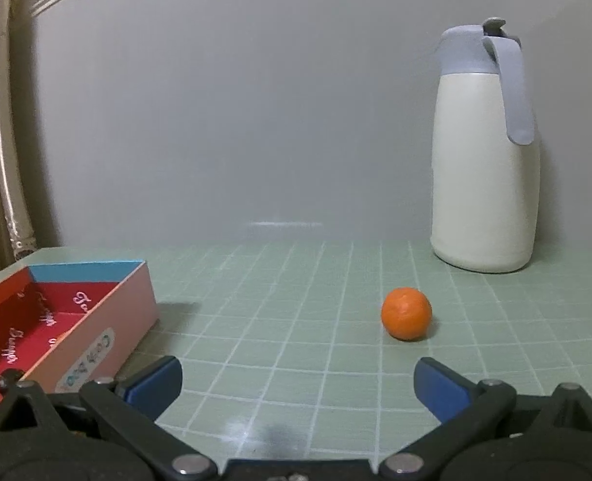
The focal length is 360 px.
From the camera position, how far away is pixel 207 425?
19.3 cm

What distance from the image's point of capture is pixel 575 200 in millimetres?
415

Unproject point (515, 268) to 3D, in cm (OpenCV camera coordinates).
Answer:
(24.4, 2.6, 35.0)

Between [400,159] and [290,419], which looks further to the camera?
[400,159]

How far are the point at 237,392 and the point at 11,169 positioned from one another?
2.321 ft

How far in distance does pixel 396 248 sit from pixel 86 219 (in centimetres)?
58.4

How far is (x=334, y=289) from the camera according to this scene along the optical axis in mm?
355

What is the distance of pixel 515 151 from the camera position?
1.002 feet

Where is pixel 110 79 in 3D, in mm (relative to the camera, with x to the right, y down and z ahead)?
(-328, -294, 542)

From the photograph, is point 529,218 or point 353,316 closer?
point 353,316

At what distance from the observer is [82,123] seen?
0.581m

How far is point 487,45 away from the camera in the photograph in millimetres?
281

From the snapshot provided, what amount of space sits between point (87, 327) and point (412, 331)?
0.758 feet

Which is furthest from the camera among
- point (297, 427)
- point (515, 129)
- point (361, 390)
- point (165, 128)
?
point (165, 128)

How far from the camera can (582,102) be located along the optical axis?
37.2 centimetres

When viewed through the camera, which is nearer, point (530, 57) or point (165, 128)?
point (530, 57)

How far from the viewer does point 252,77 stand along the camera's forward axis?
489 millimetres

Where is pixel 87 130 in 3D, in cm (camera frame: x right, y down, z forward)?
(-39.3, -21.6, 58.4)

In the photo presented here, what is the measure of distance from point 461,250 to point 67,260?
0.586 meters

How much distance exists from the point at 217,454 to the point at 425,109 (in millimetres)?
457

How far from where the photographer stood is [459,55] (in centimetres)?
31.4

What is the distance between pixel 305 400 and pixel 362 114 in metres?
0.383

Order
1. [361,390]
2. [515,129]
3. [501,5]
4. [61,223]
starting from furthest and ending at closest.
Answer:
[61,223] > [501,5] > [515,129] > [361,390]
